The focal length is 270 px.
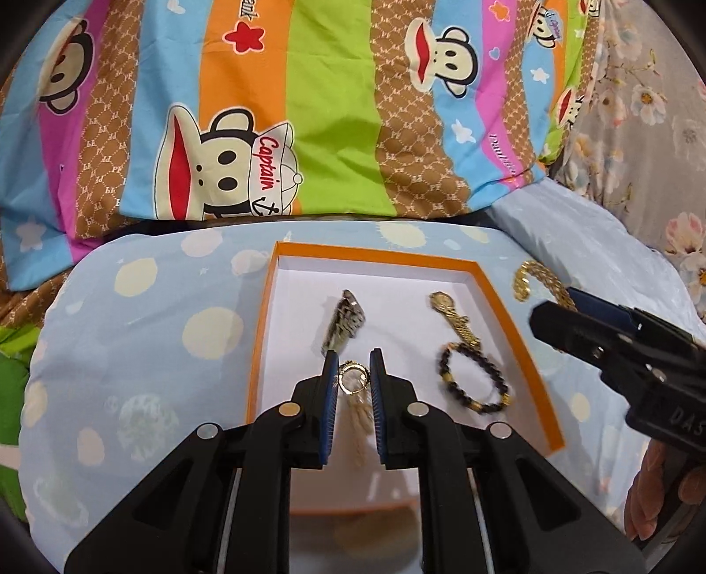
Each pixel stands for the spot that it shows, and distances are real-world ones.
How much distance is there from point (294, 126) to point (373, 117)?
12.5cm

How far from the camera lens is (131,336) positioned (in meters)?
0.160

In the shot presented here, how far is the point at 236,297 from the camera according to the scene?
0.699 ft

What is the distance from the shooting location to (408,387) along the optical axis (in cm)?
9.2

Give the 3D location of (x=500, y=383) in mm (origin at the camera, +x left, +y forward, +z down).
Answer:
(-122, 191, 79)

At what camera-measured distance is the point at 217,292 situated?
0.212m

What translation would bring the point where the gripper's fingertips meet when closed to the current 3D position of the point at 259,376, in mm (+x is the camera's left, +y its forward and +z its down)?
(57, 23, 20)

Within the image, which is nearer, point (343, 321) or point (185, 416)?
point (185, 416)

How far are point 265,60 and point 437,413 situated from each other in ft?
1.475

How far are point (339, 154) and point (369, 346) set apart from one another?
308mm

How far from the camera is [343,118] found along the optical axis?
34.9 centimetres

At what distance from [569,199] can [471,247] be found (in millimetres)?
604

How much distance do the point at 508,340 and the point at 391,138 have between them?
34.7 cm

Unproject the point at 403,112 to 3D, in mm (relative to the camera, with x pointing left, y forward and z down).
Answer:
(-85, 388, -294)

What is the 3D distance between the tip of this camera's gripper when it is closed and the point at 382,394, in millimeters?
44

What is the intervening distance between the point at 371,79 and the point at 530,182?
19.48 inches

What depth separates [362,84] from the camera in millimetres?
349

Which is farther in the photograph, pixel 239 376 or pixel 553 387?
pixel 553 387

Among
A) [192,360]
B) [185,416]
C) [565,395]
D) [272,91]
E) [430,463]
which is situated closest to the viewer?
[430,463]

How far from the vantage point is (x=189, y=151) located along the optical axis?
0.877ft

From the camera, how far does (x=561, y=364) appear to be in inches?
8.61

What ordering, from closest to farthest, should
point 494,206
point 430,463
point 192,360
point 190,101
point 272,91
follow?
point 430,463, point 192,360, point 190,101, point 272,91, point 494,206

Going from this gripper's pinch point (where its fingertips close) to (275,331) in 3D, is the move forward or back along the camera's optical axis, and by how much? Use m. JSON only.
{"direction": "forward", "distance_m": 0.067}

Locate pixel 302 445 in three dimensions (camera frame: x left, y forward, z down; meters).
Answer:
(0.014, 0.068, 0.045)

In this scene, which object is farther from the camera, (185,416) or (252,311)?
(252,311)

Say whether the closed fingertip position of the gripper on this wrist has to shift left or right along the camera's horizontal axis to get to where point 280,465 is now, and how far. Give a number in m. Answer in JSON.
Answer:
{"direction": "left", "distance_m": 0.018}

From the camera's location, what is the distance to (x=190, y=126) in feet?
0.822
